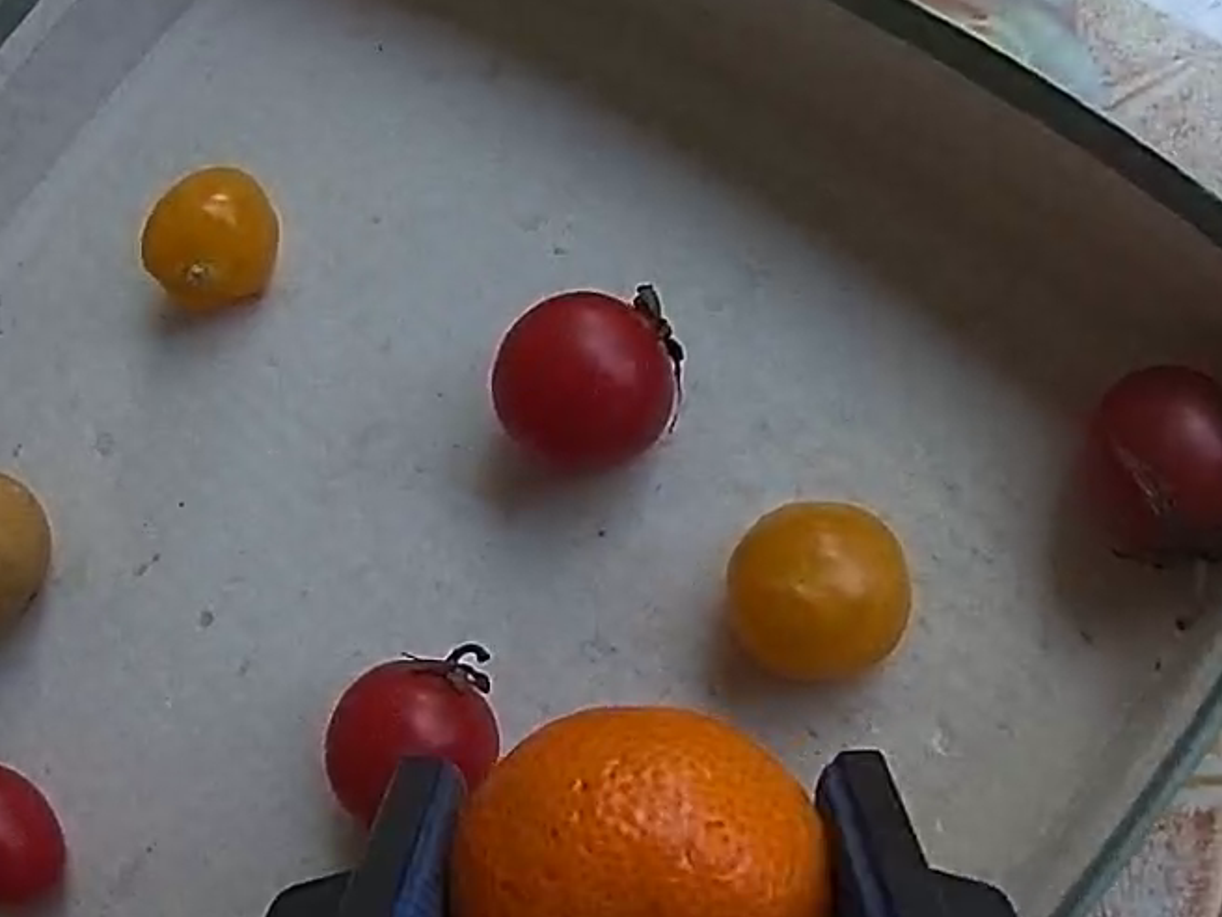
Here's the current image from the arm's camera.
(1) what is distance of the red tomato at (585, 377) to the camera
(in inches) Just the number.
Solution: 5.4
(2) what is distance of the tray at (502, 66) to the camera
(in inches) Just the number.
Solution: 6.9
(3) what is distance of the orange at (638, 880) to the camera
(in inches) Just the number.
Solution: 3.8
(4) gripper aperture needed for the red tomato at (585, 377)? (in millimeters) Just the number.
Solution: 23
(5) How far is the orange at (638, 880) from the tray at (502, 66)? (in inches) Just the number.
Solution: 5.2
